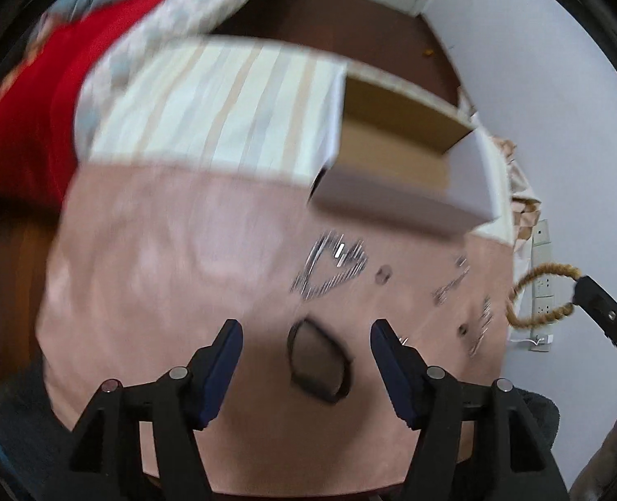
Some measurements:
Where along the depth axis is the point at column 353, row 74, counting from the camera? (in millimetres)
191 millimetres

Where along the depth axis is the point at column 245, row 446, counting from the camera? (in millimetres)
161 millimetres

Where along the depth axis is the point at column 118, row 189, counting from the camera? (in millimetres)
179 millimetres

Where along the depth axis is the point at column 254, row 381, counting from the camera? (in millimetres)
177 millimetres

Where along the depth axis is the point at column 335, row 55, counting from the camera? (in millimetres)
887 millimetres

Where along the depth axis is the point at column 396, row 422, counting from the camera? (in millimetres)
194 millimetres

